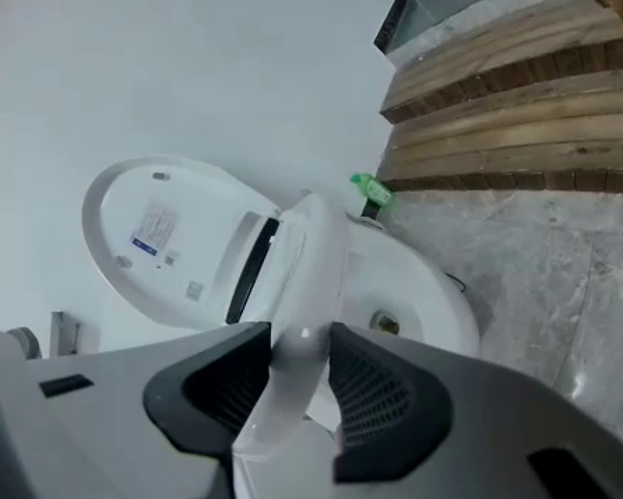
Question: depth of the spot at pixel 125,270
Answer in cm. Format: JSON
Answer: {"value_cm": 46.1}

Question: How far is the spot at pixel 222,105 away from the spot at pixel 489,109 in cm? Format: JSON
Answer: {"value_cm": 89.1}

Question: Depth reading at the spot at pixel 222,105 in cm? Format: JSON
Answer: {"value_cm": 55.6}

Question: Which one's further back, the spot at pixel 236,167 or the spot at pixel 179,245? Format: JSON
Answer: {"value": "spot at pixel 236,167"}

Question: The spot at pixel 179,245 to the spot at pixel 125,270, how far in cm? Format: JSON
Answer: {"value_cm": 17.4}

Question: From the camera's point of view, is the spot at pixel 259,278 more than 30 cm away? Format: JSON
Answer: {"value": true}

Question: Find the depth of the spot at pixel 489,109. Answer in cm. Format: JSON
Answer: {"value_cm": 47.9}

